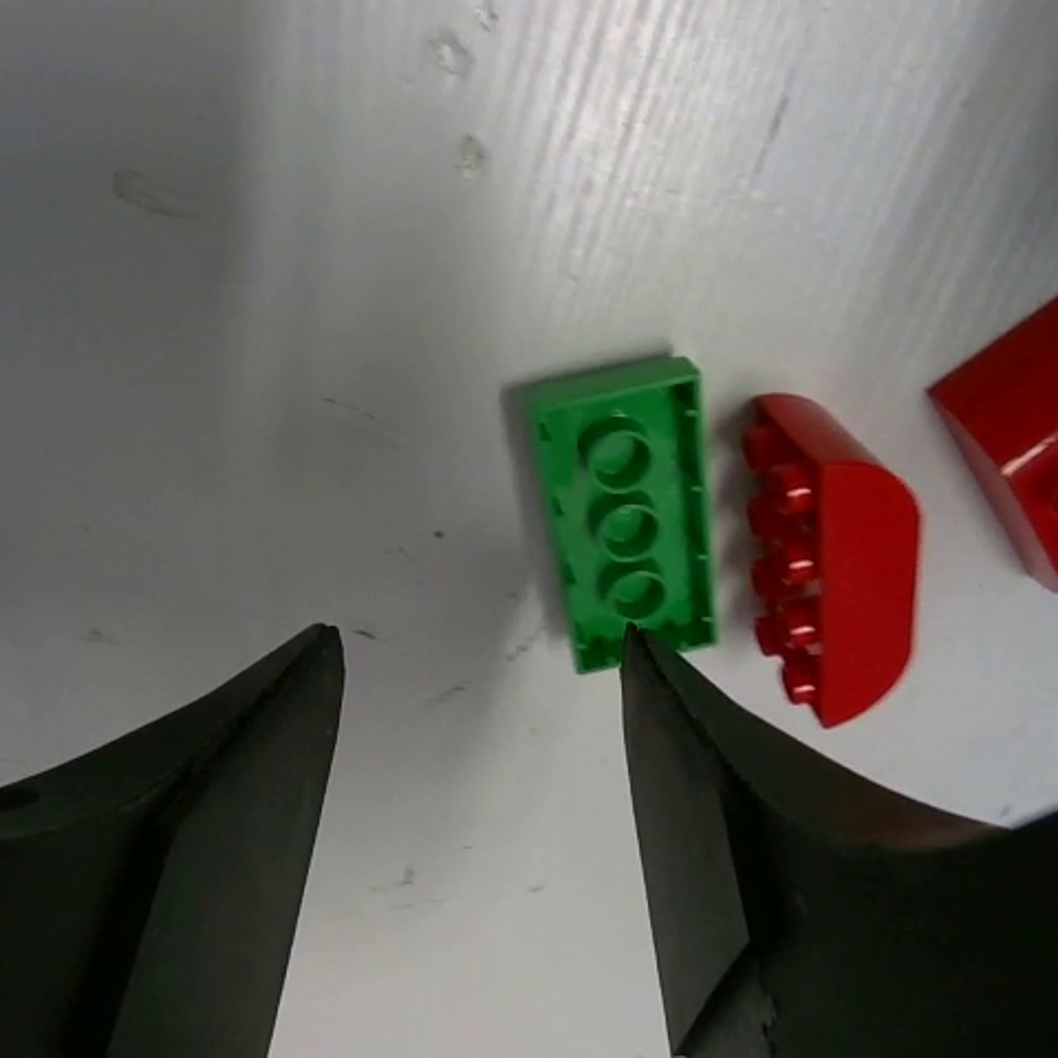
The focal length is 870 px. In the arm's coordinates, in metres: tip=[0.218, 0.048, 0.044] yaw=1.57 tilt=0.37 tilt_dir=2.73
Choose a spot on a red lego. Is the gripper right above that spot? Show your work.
Red lego: pixel (1056, 417)
Where the gripper would land: (460, 533)
Gap right in the image ≈ 0.114 m
Gap up in the image ≈ 0.027 m
Image right, in the arm's axes = (cos(yaw), sin(yaw)) = (cos(1.57), sin(1.57)) = (0.001, 1.000)
Image up, in the arm's axes = (-sin(yaw), cos(yaw)) = (-1.000, 0.001)
Move = gap right * image right + gap up * image up = 0.114 * (0.001, 1.000) + 0.027 * (-1.000, 0.001) = (-0.027, 0.114) m
Goal = tip + move = (0.218, 0.048) + (-0.027, 0.114) = (0.191, 0.162) m
Distance to move = sqrt((-0.027)^2 + 0.114^2) = 0.117 m
Lined up (within 0.02 m)? 0.117 >= 0.02, so no
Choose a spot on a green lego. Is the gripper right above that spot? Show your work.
Green lego: pixel (620, 450)
Where the gripper would land: (460, 533)
Gap right in the image ≈ 0.031 m
Gap up in the image ≈ 0.020 m
Image right, in the arm's axes = (cos(yaw), sin(yaw)) = (cos(1.57), sin(1.57)) = (0.001, 1.000)
Image up, in the arm's axes = (-sin(yaw), cos(yaw)) = (-1.000, 0.001)
Move = gap right * image right + gap up * image up = 0.031 * (0.001, 1.000) + 0.020 * (-1.000, 0.001) = (-0.020, 0.031) m
Goal = tip + move = (0.218, 0.048) + (-0.020, 0.031) = (0.198, 0.079) m
Distance to move = sqrt((-0.020)^2 + 0.031^2) = 0.037 m
Lined up (within 0.02 m)? 0.037 >= 0.02, so no
